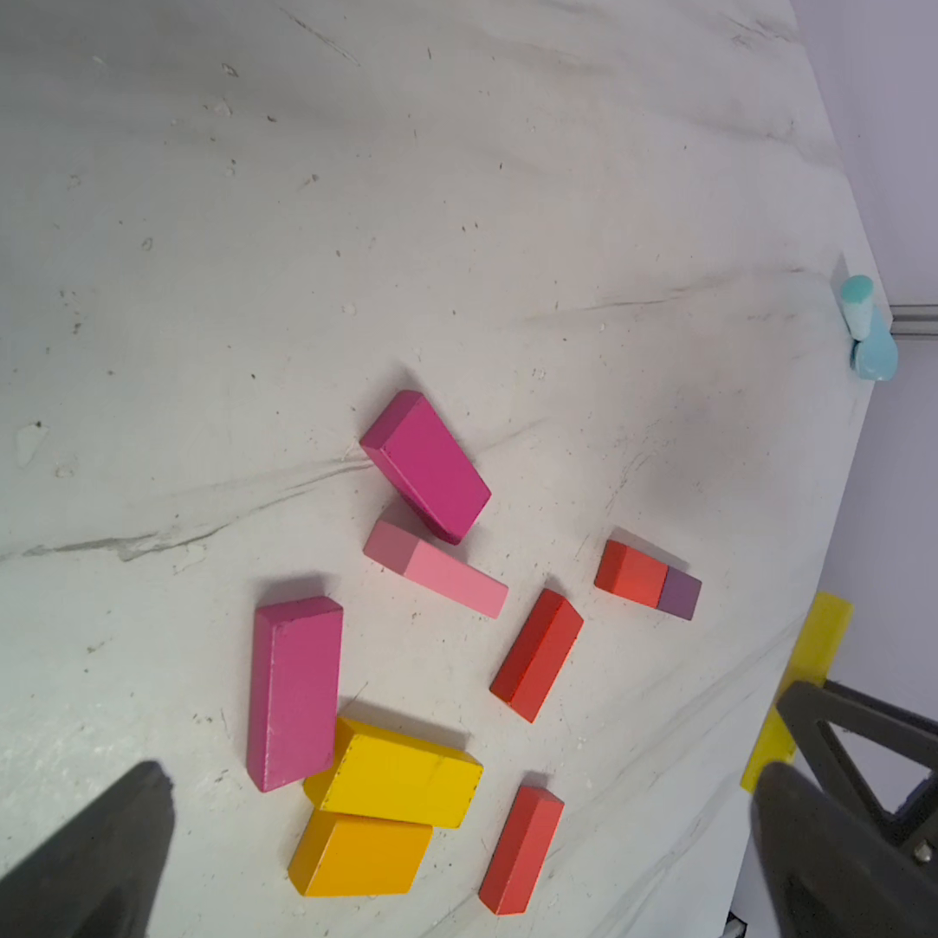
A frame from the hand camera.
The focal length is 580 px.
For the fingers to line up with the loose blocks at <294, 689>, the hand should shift 2.4 in to the left.
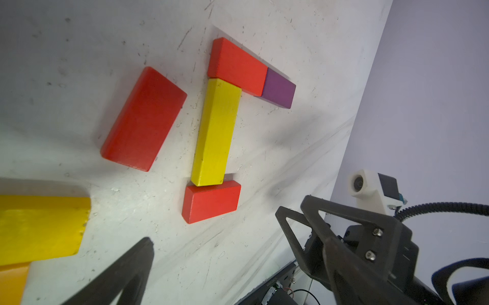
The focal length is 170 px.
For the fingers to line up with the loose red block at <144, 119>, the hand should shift 2.5 in to the left.
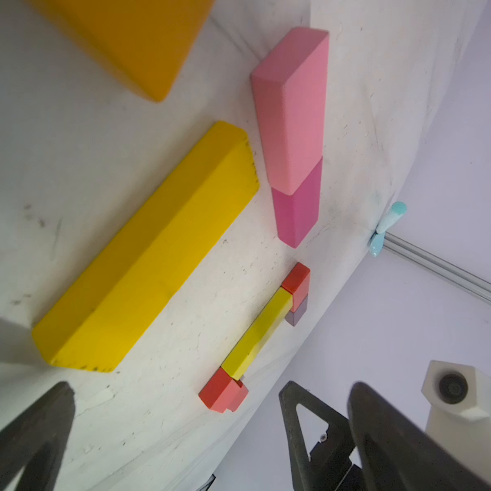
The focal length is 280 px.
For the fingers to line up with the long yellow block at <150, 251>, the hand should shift 0.8 in to the left.
